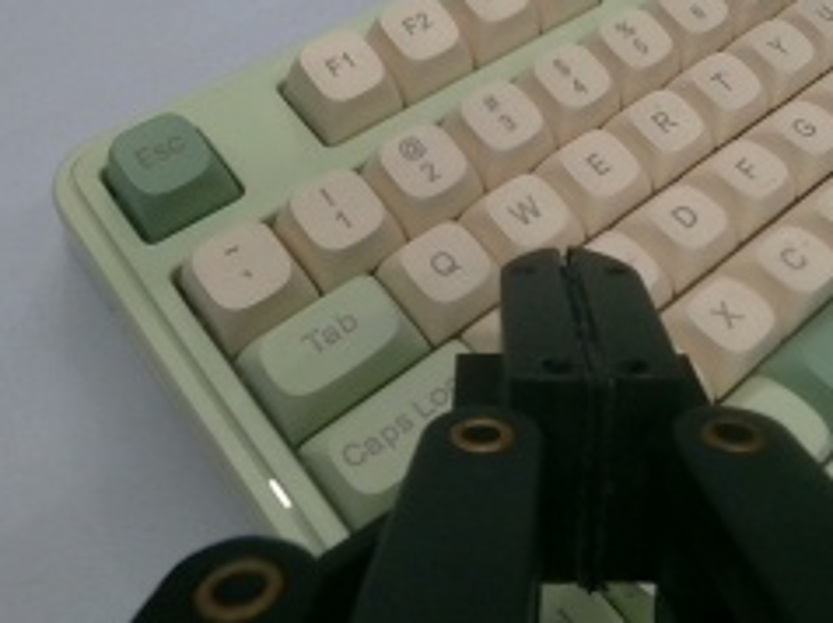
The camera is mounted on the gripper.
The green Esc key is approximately 18 mm in width.
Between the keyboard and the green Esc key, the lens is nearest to the green Esc key.
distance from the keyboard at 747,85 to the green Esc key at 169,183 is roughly 117 mm
